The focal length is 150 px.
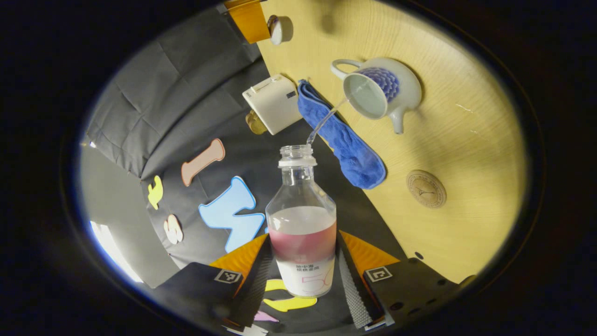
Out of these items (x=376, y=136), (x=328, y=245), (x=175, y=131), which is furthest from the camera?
(x=175, y=131)

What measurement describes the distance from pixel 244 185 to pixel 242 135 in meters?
0.27

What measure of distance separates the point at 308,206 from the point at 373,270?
2.69 inches

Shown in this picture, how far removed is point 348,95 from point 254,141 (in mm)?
565

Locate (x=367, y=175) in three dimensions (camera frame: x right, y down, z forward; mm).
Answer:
(189, 17, 381)

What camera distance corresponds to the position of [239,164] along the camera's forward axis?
0.63 m

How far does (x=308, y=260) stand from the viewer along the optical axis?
0.332 feet

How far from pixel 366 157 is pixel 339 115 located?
13.8cm

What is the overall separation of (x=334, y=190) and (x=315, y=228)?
50.3cm

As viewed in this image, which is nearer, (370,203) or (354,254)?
(354,254)

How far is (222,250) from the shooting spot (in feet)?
1.80

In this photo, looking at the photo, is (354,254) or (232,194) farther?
(232,194)

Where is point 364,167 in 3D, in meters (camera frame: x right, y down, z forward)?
(0.177, -0.008, 0.377)

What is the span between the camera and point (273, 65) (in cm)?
42.0

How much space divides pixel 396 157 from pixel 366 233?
1.427 ft

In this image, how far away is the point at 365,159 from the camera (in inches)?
14.07

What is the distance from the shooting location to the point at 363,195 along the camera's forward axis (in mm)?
568

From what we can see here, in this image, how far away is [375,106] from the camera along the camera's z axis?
0.14 meters

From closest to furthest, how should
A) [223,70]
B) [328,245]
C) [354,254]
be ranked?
[354,254]
[328,245]
[223,70]

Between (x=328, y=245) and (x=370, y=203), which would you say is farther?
(x=370, y=203)

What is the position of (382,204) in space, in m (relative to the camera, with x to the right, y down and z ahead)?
(0.298, 0.138, 0.466)

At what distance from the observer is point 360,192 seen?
573 mm

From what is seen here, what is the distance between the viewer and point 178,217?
60.9cm
